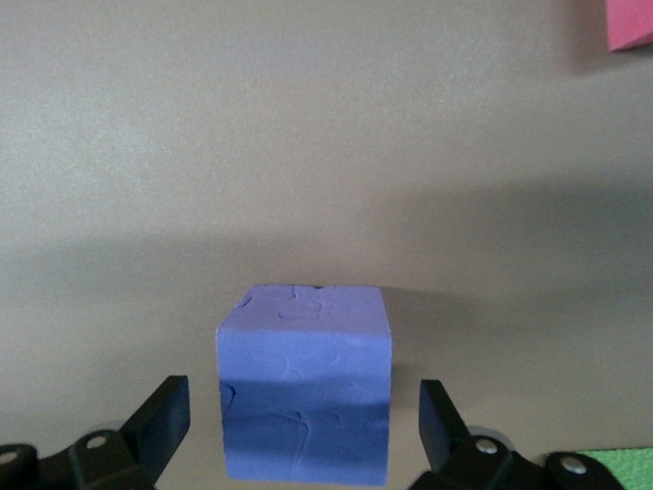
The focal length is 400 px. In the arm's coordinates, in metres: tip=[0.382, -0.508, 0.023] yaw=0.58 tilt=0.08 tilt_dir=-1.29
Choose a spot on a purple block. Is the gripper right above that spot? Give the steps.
Purple block: at (304, 351)
Going straight down, the gripper lands at: (304, 399)
Offset right in the image: about 0.003 m
Offset up in the image: about 0.034 m
Image right, in the arm's axes = (cos(yaw), sin(yaw)) = (cos(0.58), sin(0.58)) = (0.836, 0.548)
Image up, in the arm's axes = (-sin(yaw), cos(yaw)) = (-0.548, 0.836)
Move = offset right * image right + offset up * image up = 0.003 * (0.836, 0.548) + 0.034 * (-0.548, 0.836) = (-0.016, 0.030) m
Goal = tip + move = (0.382, -0.508) + (-0.016, 0.030) = (0.366, -0.478) m
Distance to move = sqrt((-0.016)^2 + 0.030^2) = 0.034 m
Lined up (within 0.02 m)? 0.034 >= 0.02, so no
